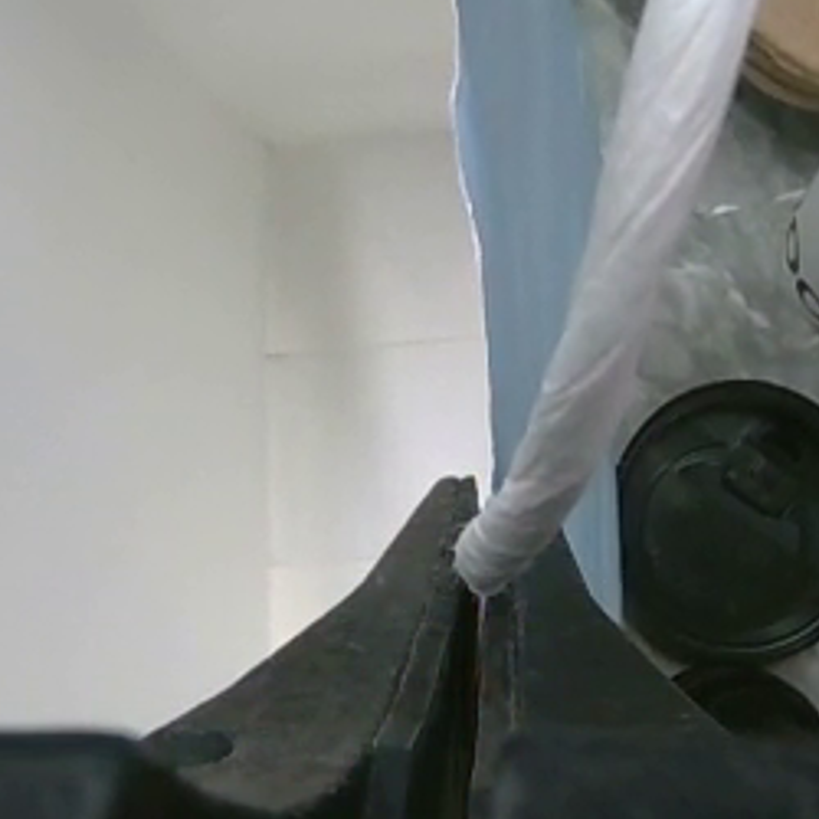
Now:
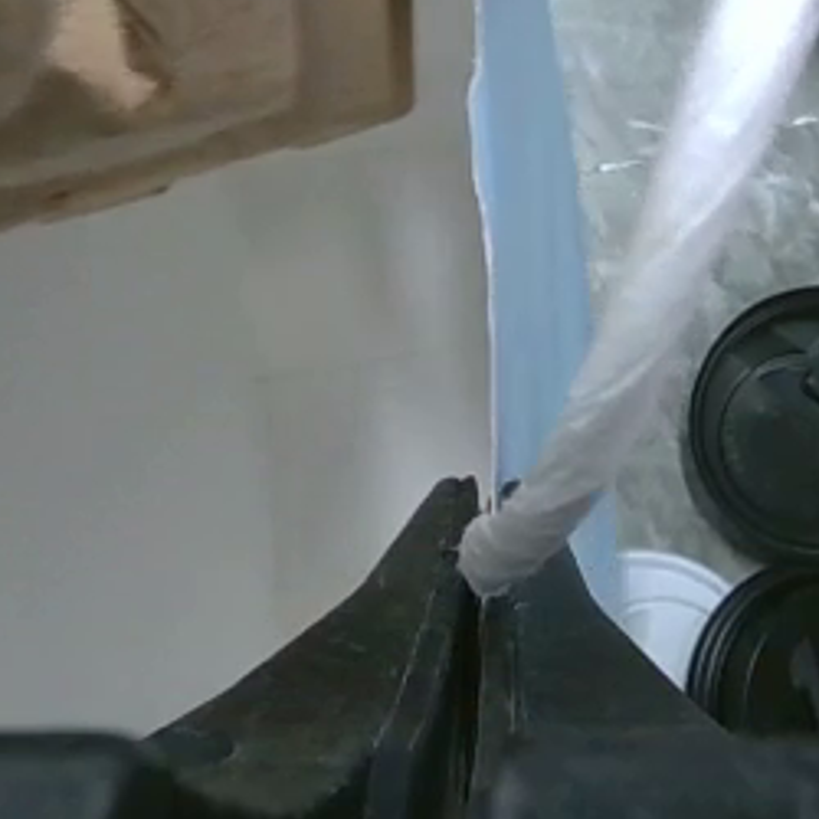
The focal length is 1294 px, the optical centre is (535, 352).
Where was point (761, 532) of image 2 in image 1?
[682, 632]
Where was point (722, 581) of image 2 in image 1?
hidden
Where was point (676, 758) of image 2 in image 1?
on the gripper
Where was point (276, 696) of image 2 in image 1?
on the gripper
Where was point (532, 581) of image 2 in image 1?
on the gripper
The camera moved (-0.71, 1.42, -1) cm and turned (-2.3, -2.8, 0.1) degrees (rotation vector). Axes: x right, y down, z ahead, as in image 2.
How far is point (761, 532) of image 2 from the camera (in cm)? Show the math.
In image 1: (682, 632)
Lens distortion: small
Corrected for the turn = (682, 632) rotated by (2.3, 2.8, -0.1) degrees = (746, 579)
Shift in y = 579 − 532 = 47 px
Pixels from centre = 579 − 352 = 227 px
Depth = (focal length × move down − pixels from centre × move ahead) ÷ shift = (1294 × 1.42 − 227 × (-1)) ÷ 47 = (1837.48 − (-227)) ÷ 47 = 2064.48 ÷ 47 = 43.9 cm
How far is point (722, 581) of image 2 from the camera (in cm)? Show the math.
In image 1: hidden, so can't triangulate
Depth by eye ≈ 44.3 cm
